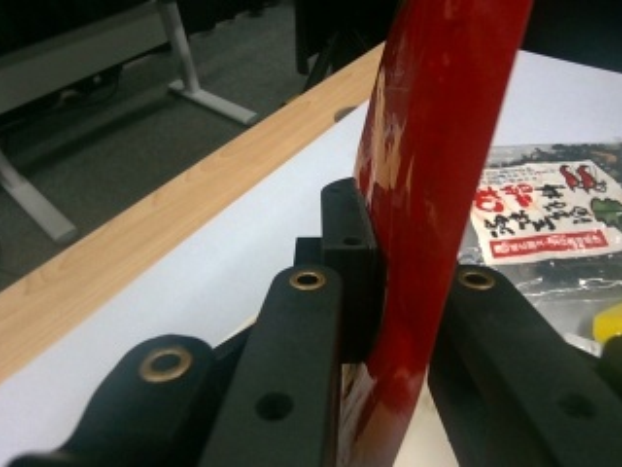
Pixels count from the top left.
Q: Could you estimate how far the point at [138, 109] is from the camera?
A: Estimated at 183.2 cm.
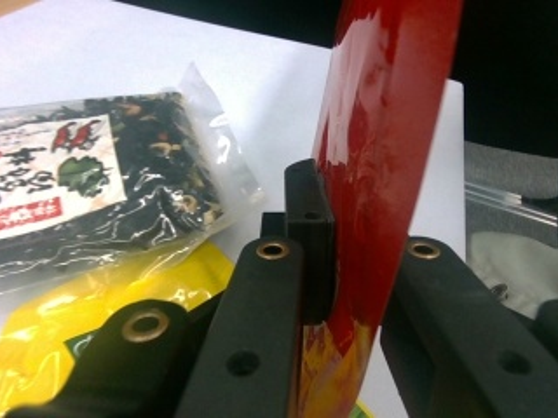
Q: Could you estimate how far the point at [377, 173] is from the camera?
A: Estimated at 6.2 cm.
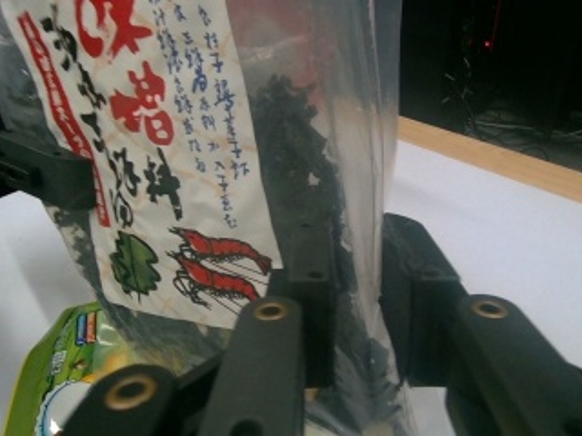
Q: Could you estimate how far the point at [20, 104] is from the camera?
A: Estimated at 17.7 cm.
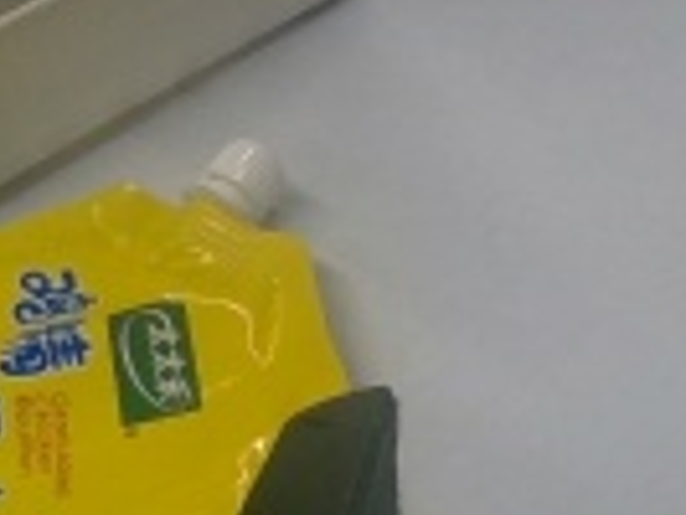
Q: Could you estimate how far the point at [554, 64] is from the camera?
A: Estimated at 35.2 cm.
